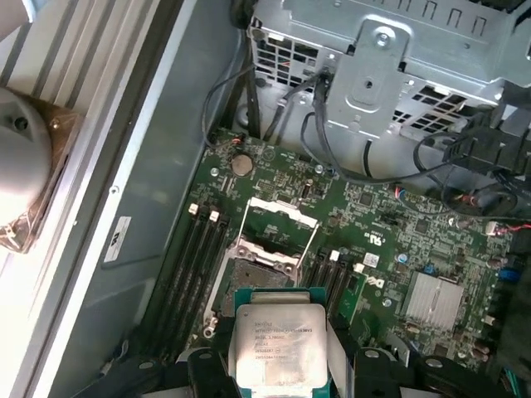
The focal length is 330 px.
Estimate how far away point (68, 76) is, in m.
0.36
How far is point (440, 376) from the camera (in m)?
0.10
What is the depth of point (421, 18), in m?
0.24
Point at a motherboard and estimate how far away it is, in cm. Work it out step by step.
Location: (270, 220)
Edges: (175, 236), (489, 343)
Size in pixels = √((489 - 175)² + (343 - 236)²) = 332 px
Real size ≈ 30.9 cm
Distance from the camera = focal length · real size / size in pixels = 330 · 30.9 / 332 = 30.7 cm
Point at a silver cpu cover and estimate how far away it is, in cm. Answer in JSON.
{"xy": [280, 337], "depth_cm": 15.2}
